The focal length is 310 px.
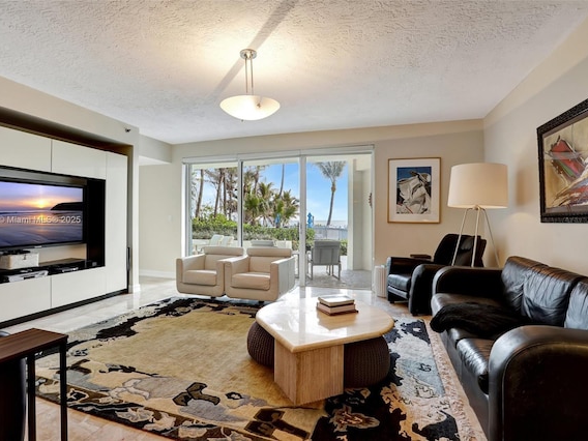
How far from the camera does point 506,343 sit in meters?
1.40

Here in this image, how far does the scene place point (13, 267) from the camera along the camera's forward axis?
3.22 metres

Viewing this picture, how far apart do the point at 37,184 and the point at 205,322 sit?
2575 millimetres

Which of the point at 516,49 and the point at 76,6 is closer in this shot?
the point at 76,6

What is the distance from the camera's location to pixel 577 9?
2.26 meters

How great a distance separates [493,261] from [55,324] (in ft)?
17.6

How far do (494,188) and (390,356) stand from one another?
2065 millimetres

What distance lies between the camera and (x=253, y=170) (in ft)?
18.8

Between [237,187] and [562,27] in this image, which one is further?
[237,187]

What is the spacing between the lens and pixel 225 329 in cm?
312

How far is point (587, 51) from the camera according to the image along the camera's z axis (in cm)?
238

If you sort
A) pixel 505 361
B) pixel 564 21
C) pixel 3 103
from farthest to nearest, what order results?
pixel 3 103 > pixel 564 21 > pixel 505 361

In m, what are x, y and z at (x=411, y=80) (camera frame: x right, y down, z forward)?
(1.22, -1.47, 3.34)

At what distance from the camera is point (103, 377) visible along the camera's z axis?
2.12m

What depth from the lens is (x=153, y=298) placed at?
4357mm

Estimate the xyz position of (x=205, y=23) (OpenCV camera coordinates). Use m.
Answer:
(-0.65, -1.44, 2.25)

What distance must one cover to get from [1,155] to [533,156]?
5.33 m

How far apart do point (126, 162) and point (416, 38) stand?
4.18 m

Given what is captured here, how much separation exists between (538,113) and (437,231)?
6.96 feet

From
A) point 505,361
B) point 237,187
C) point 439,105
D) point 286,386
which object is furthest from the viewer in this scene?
point 237,187

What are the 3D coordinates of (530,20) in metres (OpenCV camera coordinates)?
(1.71, -1.45, 2.36)

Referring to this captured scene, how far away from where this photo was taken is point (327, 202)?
5330 millimetres

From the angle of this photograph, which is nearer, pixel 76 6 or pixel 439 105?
pixel 76 6
